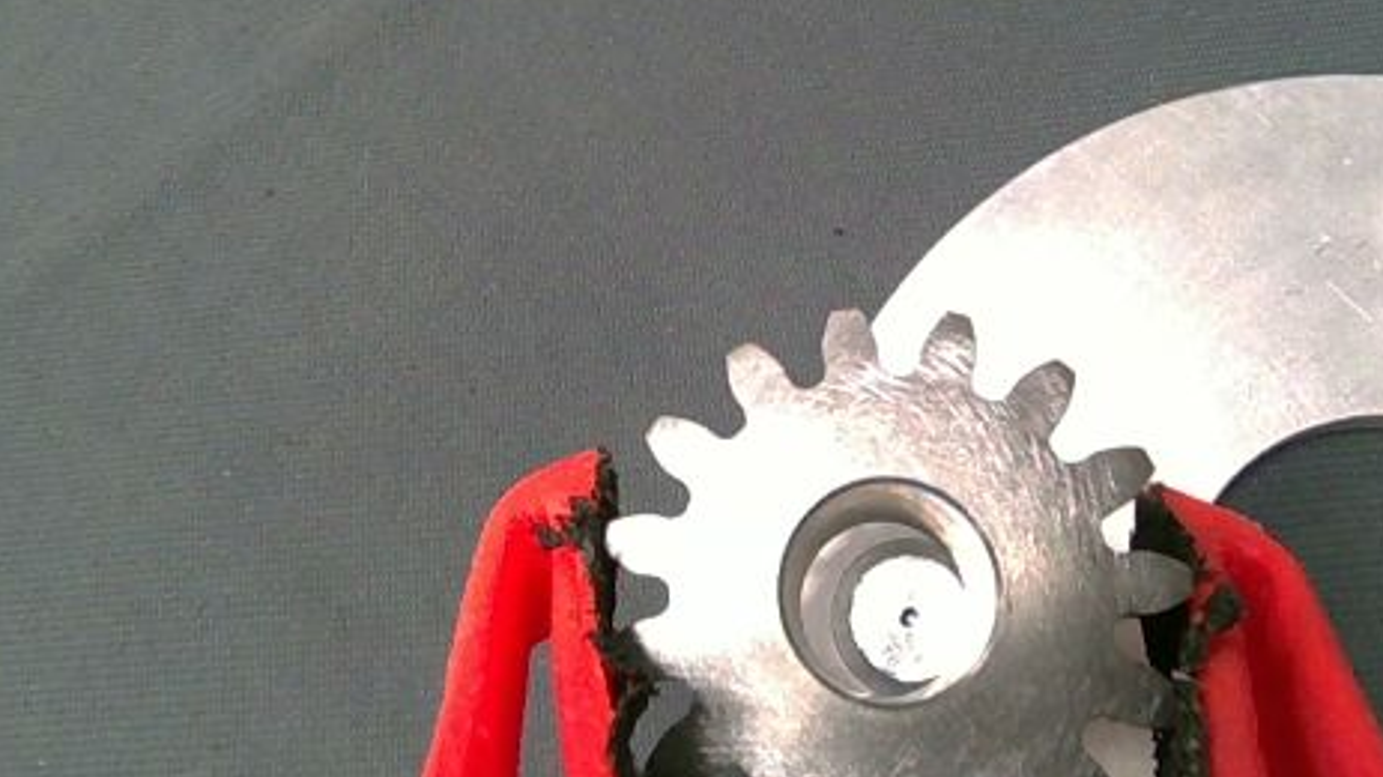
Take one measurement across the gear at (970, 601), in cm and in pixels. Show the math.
Physical size ≈ 3.8 cm
Opposite edges: (643, 656), (1180, 567)
Apparent size = sqrt((1180 - 643)^2 + (656 - 567)^2) = 544 px
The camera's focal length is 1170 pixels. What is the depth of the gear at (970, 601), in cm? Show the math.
Depth = focal length * physical size / apparent size = 1170 * 3.8 / 544 = 8.2 cm
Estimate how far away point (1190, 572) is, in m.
0.081
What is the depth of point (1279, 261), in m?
0.134
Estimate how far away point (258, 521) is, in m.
0.146
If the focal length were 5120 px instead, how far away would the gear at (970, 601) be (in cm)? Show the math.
Depth = focal length * physical size / apparent size = 5120 * 3.8 / 544 = 35.8 cm
